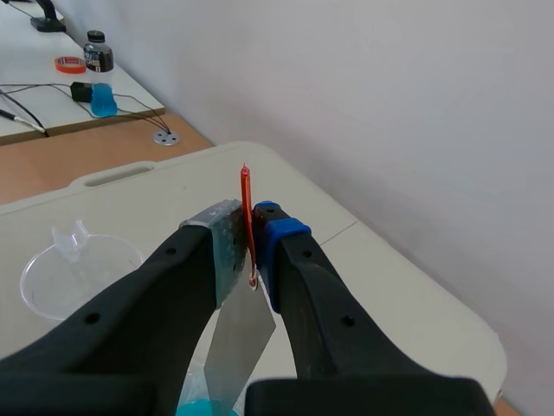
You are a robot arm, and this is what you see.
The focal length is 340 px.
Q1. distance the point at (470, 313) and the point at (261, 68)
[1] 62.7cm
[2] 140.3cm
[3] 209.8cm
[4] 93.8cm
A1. [1] 62.7cm

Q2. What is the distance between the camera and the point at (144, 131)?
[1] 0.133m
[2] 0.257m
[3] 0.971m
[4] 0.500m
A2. [3] 0.971m

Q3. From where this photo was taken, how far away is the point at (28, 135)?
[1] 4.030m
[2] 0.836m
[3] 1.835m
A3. [2] 0.836m

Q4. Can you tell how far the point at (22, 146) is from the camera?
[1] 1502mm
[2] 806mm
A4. [2] 806mm

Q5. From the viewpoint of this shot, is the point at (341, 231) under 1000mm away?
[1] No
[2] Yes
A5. [2] Yes

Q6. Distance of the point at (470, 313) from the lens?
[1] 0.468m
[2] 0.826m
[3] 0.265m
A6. [1] 0.468m

